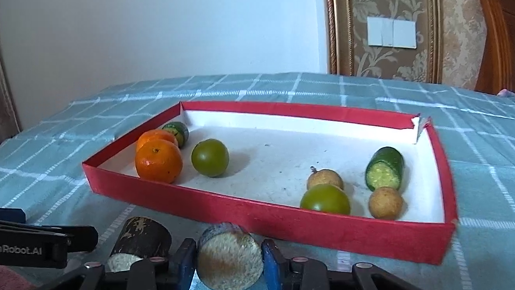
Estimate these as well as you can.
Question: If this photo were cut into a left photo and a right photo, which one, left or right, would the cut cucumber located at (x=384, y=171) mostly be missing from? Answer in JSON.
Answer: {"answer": "left"}

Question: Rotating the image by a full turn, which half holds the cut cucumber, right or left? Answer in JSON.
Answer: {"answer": "right"}

